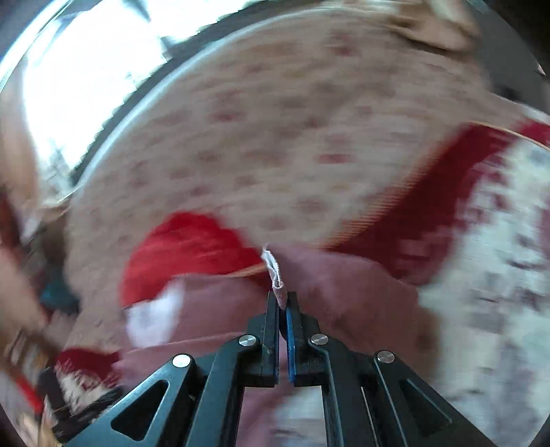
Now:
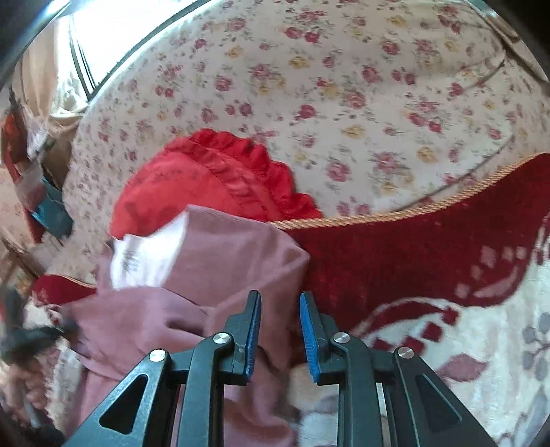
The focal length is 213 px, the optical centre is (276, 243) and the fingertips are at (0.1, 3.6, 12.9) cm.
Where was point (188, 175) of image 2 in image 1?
[177, 247]
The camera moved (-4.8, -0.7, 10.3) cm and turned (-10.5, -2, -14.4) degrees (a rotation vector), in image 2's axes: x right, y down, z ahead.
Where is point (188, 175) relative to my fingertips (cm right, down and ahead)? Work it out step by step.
In image 1: (177, 247)
Lens distortion: too large to triangulate
Depth ≈ 22.9 cm
Right of the camera ≈ -10.4 cm
Down from the camera ≈ -8.1 cm
From the fingertips = (right, down, depth) - fingertips = (-10.4, -8.1, 22.9) - (0.1, 3.6, 12.9) = (-10.5, -11.7, 10.0) cm
Would closing now pinch that exact spot? no
